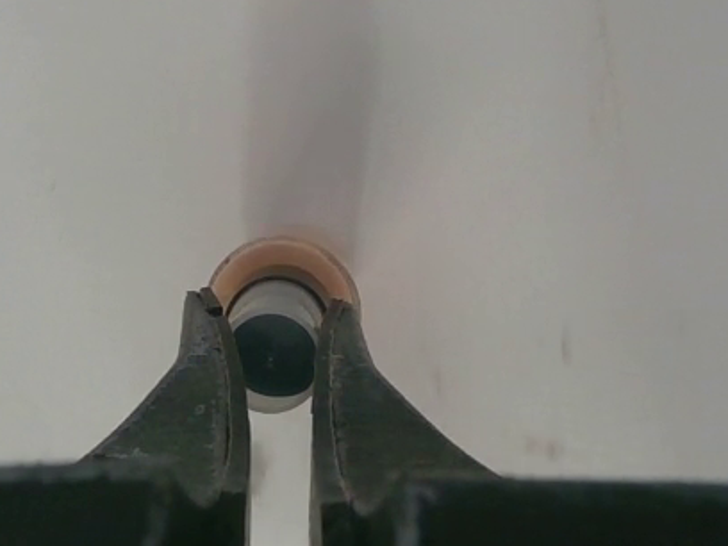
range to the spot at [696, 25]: 20.8 cm
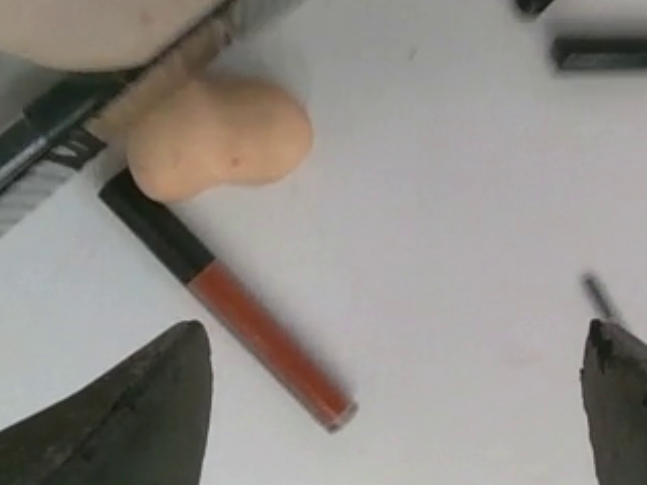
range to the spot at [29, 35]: 20.8 cm
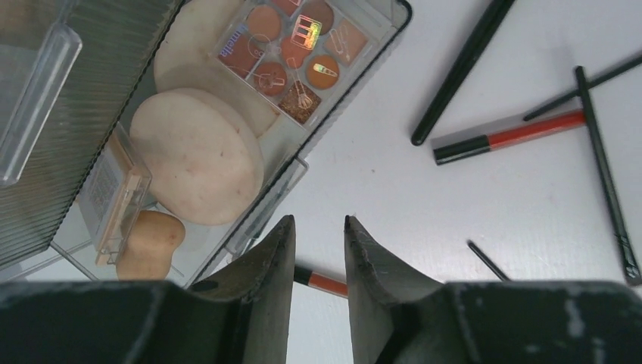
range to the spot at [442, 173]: 25.3 cm
